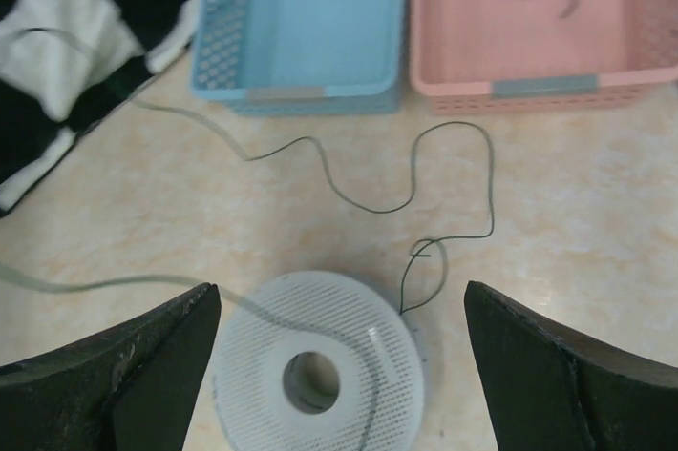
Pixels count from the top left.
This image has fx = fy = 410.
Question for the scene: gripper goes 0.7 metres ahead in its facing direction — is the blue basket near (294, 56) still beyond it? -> Nope.
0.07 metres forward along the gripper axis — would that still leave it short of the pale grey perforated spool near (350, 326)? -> Yep.
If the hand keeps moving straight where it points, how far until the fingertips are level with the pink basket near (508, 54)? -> Approximately 0.326 metres.
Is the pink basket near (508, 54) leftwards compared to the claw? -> Nope.
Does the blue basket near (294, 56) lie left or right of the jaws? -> Left.
